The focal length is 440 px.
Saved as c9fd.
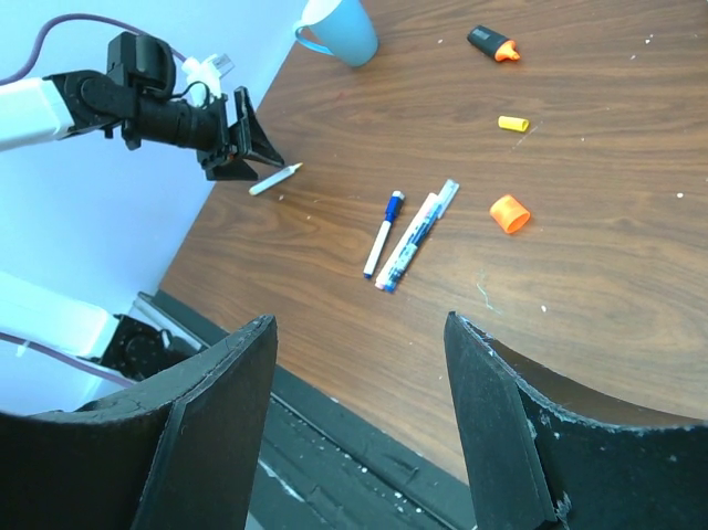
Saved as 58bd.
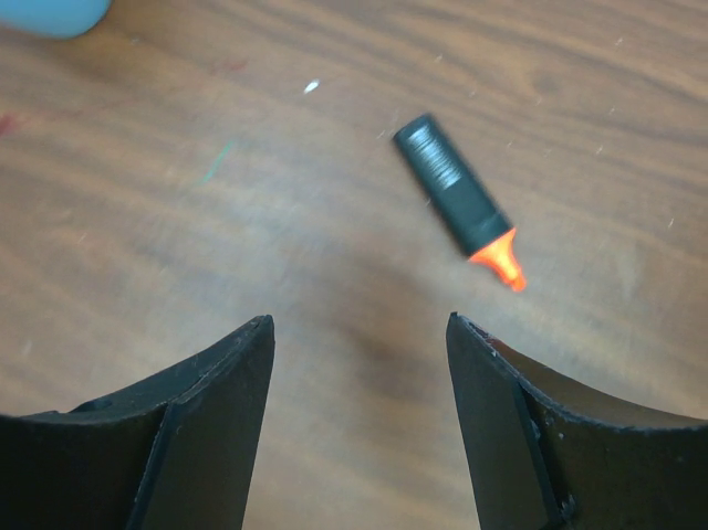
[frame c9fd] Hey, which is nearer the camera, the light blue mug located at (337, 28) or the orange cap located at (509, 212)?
The orange cap.
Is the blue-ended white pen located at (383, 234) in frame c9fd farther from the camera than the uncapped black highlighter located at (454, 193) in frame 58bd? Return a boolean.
True
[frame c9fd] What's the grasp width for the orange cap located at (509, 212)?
Approx. 3.6 centimeters.
